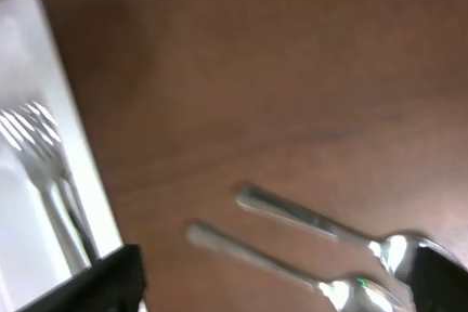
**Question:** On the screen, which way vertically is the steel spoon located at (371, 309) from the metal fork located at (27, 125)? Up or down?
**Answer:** down

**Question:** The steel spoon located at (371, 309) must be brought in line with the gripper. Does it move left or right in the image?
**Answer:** left

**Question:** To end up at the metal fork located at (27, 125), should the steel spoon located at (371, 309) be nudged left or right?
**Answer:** left

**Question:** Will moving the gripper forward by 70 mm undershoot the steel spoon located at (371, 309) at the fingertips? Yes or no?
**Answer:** Yes

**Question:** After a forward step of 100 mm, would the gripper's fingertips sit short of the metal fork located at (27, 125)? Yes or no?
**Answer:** Yes

